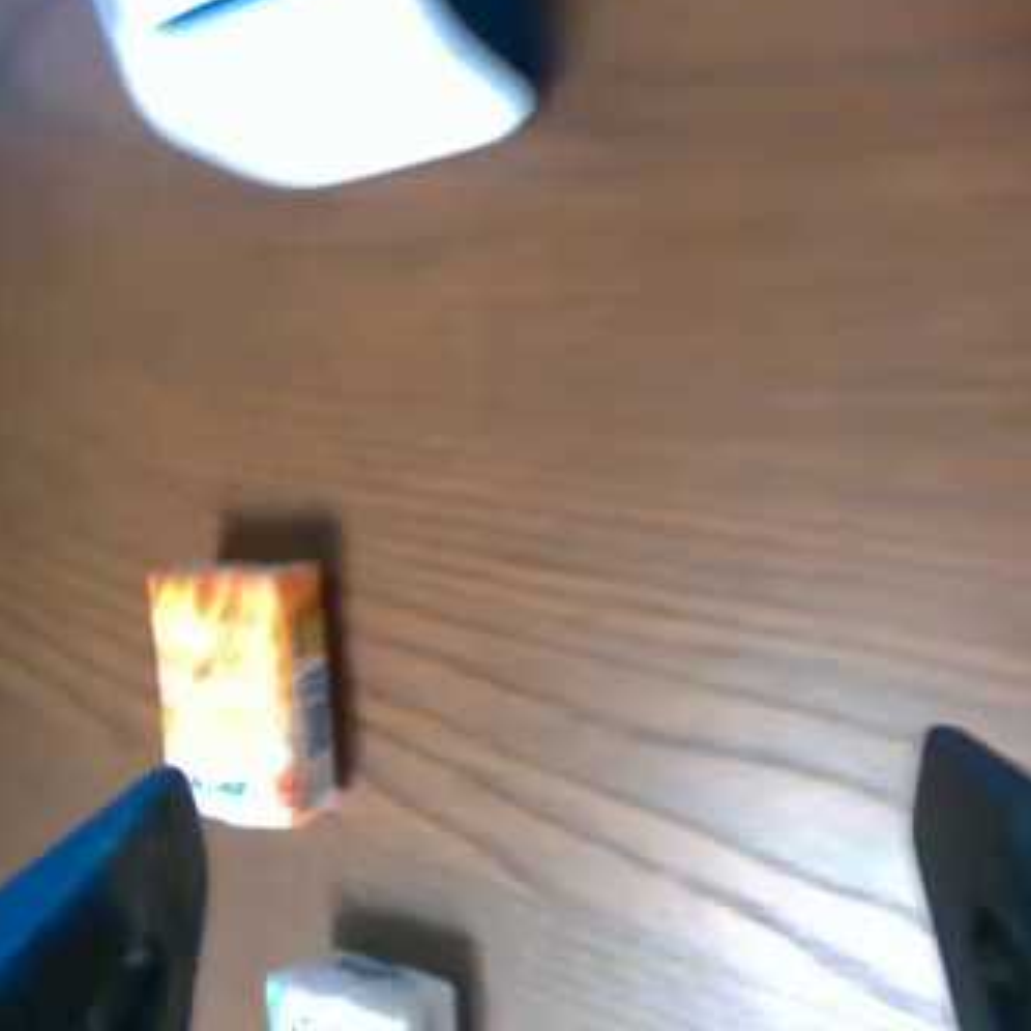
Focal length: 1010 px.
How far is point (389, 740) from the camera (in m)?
0.293
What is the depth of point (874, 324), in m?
0.211
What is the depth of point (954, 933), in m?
0.085
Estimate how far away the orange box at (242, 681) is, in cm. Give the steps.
Real span ≈ 7.3 cm
Edge pixels: (234, 567), (253, 824)
Span in the image = √((253 − 234)² + (824 − 567)²) = 258 px
Distance from the camera = focal length × real span / span in the image = 1010 × 7.3 / 258 = 28.6 cm
